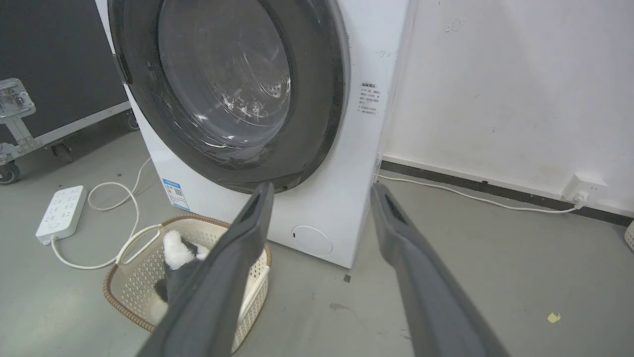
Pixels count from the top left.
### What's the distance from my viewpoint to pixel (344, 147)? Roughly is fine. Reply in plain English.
Around 43 cm.

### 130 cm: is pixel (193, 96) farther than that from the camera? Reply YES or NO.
NO.

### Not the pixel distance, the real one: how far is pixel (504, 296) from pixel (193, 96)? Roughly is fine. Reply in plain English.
Straight line: 91 cm.

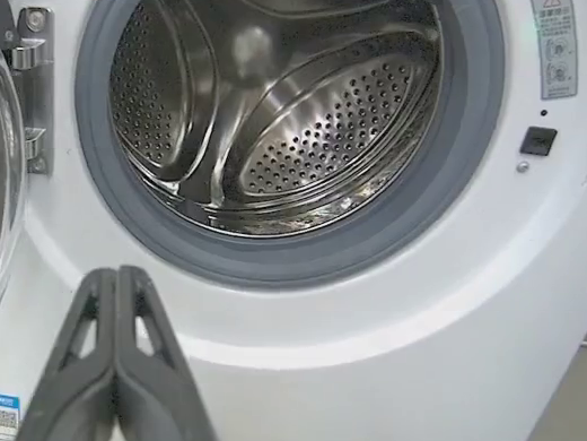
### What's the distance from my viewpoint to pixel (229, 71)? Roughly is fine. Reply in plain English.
Around 81 cm.

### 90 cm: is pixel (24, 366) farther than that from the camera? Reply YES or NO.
NO.

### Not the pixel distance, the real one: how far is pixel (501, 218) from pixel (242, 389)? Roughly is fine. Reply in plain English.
Straight line: 28 cm.

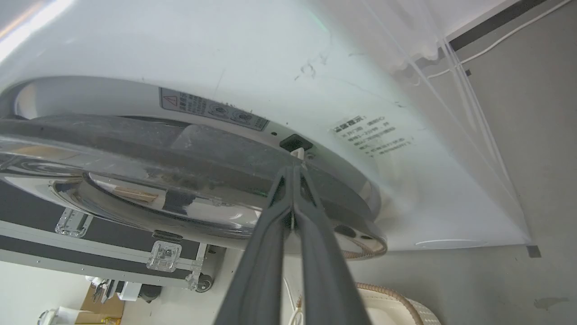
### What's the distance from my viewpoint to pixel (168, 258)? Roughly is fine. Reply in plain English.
Around 97 cm.

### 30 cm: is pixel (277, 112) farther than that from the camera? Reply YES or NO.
NO.

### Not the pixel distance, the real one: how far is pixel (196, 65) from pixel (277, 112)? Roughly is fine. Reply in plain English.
Straight line: 4 cm.

